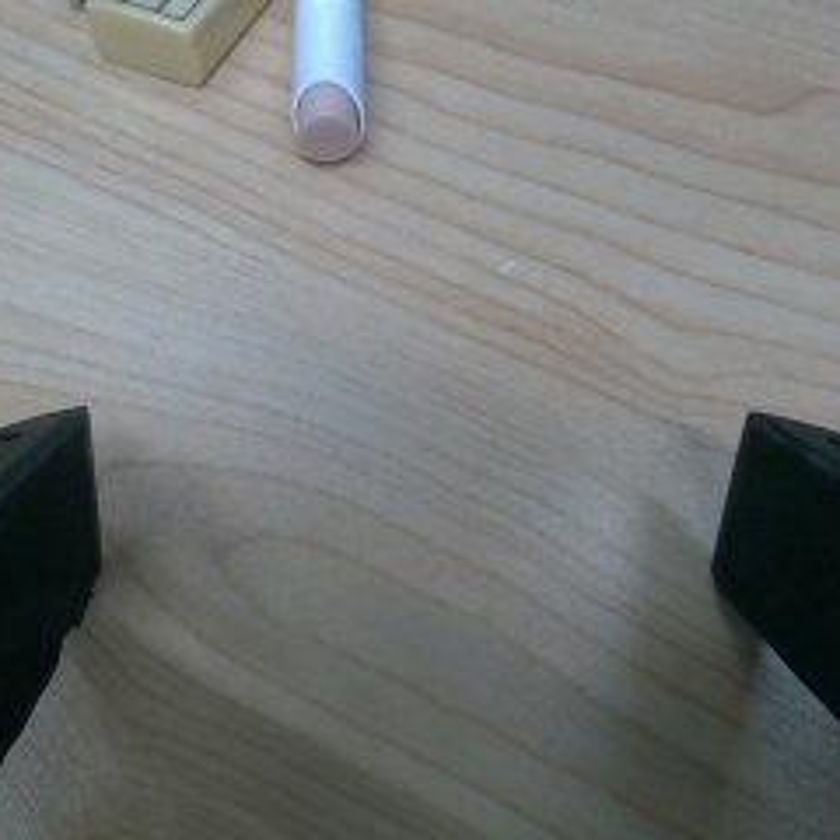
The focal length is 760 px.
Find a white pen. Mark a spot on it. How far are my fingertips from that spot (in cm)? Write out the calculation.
Where the fingertips would meet: at (390, 477), depth ≈ 11.2 cm
White pen: at (327, 61), depth ≈ 13.0 cm
Ahead = object depth - fingertip depth = 13.0 - 11.2 = 1.8 cm
Right of the fingertips ≈ -0.9 cm
Down from the fingertips ≈ -7.0 cm
Total distance = sqrt(ahead^2 + right^2 + down^2) = sqrt(1.8^2 + (-0.9)^2 + (-7.0)^2) = 7.3 cm
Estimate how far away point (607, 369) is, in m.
0.115
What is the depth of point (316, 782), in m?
0.090
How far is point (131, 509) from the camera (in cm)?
10.6
